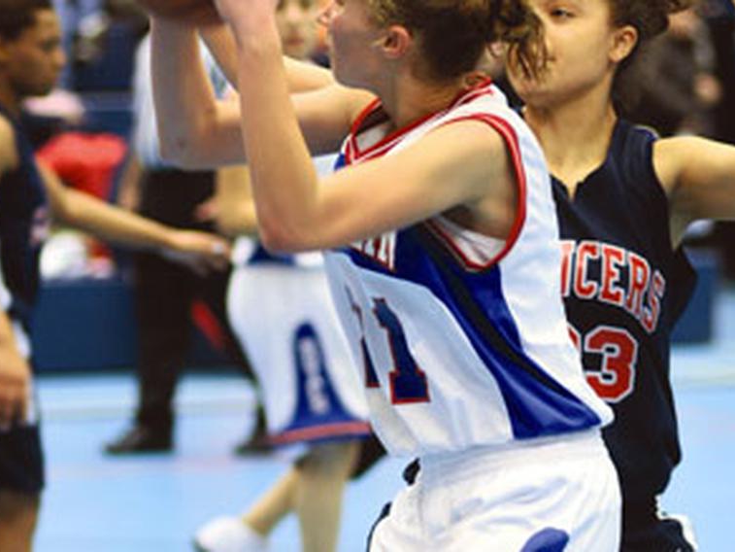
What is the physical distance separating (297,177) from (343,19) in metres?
0.41

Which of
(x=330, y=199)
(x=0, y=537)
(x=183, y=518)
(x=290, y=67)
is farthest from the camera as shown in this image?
(x=183, y=518)

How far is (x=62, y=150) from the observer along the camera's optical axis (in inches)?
551

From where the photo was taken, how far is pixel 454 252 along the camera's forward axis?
388 cm

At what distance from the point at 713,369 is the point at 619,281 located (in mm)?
9063

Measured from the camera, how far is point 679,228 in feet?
15.8

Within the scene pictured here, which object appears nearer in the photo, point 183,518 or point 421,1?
point 421,1

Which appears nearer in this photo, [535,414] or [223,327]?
[535,414]

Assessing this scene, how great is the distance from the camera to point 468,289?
12.8 feet

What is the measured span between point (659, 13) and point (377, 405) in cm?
106

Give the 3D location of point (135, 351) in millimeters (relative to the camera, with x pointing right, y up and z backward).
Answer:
(-1129, -366, -13699)

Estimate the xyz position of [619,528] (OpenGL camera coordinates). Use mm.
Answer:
(381, -380, -4258)

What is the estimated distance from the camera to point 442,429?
4006 mm

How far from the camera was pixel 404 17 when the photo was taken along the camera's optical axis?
3821 millimetres

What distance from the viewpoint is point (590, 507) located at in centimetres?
406

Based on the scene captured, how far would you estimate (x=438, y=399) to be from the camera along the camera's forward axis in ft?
13.1

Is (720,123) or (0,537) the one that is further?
(720,123)

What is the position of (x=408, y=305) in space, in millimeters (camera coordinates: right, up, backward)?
(57, -42, -3950)

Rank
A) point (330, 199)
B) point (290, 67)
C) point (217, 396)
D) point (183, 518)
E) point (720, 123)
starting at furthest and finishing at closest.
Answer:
point (720, 123), point (217, 396), point (183, 518), point (290, 67), point (330, 199)

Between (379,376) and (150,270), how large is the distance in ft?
24.5

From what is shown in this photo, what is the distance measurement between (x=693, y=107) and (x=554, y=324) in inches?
365

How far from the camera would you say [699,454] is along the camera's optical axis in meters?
10.7

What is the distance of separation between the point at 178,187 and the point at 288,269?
10.8ft
